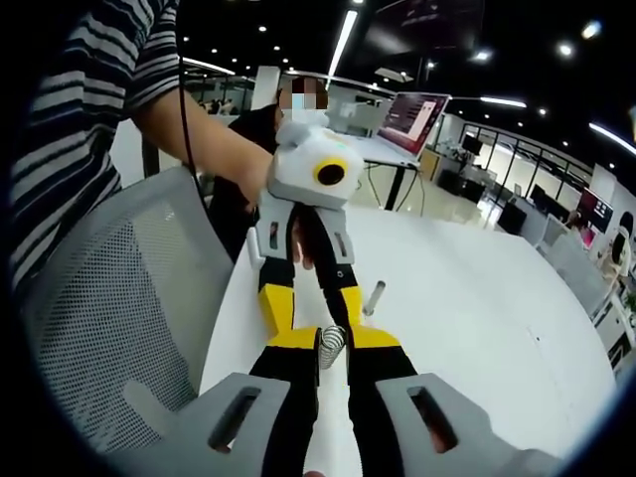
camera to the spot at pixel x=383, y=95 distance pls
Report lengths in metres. 4.450
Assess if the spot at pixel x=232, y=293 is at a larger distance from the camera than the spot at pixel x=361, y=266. no
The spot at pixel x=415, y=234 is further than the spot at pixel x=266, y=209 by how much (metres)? 0.339
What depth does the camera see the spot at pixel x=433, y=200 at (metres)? 3.305
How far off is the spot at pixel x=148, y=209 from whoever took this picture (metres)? 0.168
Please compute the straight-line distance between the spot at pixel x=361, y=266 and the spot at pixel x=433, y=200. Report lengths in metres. 3.529
